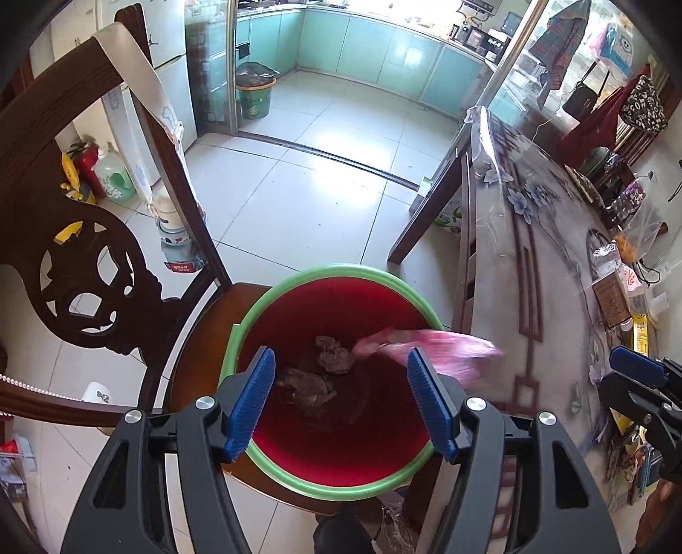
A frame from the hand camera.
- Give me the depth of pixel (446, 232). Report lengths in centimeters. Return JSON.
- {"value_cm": 125.6}
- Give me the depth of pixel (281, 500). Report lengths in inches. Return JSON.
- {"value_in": 13.6}
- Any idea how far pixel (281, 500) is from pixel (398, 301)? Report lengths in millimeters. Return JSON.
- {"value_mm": 408}
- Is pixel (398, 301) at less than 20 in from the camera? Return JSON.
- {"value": true}
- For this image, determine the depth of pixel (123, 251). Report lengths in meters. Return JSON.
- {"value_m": 0.244}
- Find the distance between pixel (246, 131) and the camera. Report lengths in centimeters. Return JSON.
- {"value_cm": 135.9}
